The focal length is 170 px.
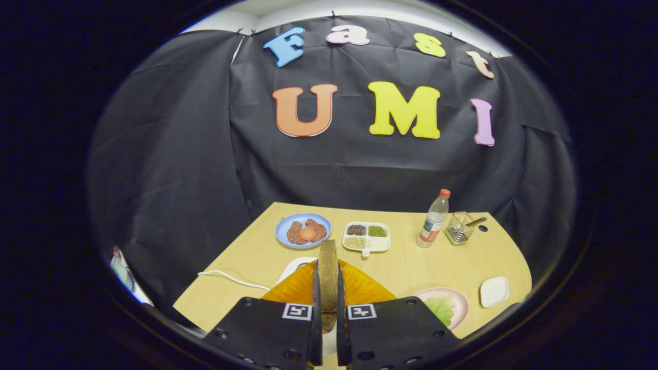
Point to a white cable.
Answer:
[231, 279]

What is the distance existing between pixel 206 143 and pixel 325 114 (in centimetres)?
59.8

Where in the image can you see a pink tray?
(459, 300)

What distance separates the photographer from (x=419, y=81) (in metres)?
0.56

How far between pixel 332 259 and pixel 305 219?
524 millimetres

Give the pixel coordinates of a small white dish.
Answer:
[494, 291]

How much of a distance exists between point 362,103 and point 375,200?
555 mm

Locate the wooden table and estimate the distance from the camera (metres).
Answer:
[401, 265], 0.416 metres

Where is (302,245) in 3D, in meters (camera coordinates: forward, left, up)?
(0.479, 0.096, -0.202)

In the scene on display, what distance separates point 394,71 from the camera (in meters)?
0.56

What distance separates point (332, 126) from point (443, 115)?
22.67 inches

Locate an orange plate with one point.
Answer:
(362, 289)

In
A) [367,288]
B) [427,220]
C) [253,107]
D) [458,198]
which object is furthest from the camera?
[458,198]

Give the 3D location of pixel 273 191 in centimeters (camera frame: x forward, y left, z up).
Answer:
(87.7, 33.5, -1.9)

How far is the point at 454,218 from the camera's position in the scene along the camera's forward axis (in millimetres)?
488

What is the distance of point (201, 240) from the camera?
0.58 m

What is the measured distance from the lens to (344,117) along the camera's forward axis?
708mm

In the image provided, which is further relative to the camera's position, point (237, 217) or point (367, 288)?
point (237, 217)

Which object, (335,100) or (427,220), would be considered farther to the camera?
(335,100)

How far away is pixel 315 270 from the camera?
0.12m

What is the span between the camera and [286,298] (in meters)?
0.07

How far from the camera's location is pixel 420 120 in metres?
0.66

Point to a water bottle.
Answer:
[435,221]
